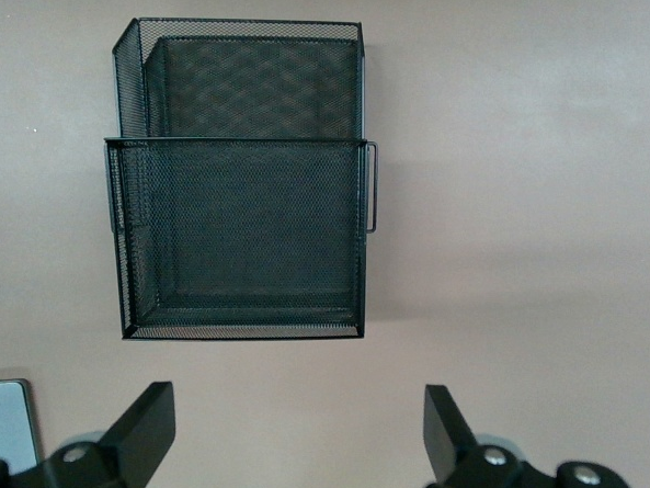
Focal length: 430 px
Input: Ranking the spot at pixel [124, 118] and the spot at pixel [449, 226] by distance from the camera, which comes out farther?
Output: the spot at pixel [449, 226]
Input: the depth at the spot at pixel [580, 87]?
Output: 54.4 centimetres
Input: Range to the spot at pixel [410, 230]?
Output: 57.3 centimetres
Input: Please determine how far apart the spot at pixel [531, 41] and the spot at pixel [252, 440] are.
Output: 66.6 centimetres
Input: How much distance separates the camera from the spot at pixel [252, 440]?
Output: 62.0 centimetres
Input: Depth of the spot at pixel [531, 41] from the viewer?
Output: 53.4 centimetres
